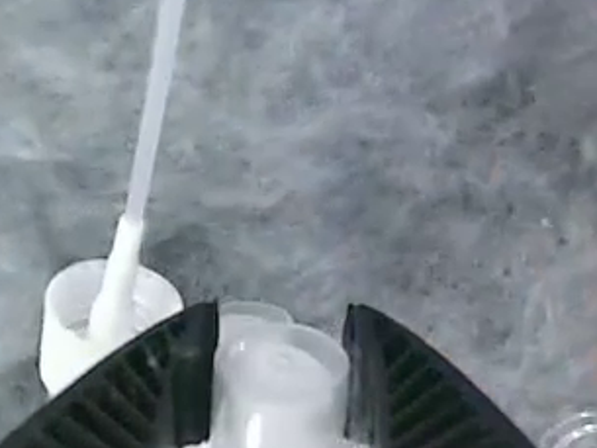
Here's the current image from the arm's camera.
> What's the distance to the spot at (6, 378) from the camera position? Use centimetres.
~16.8 cm.
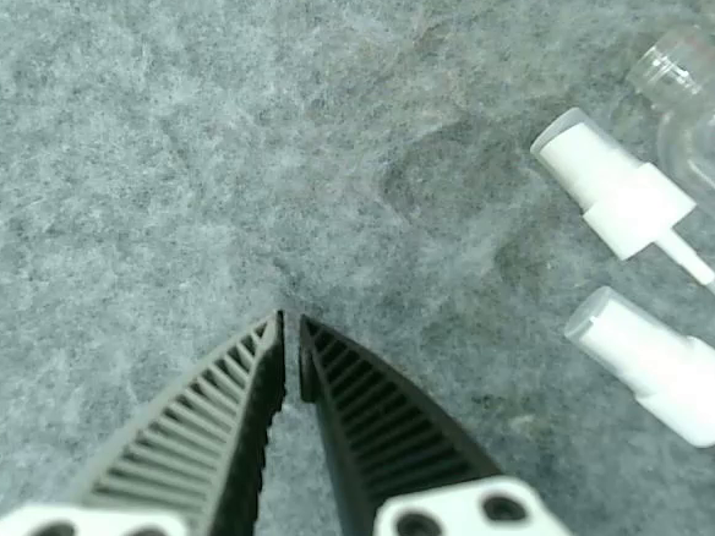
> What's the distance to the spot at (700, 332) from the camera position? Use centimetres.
~14.4 cm.
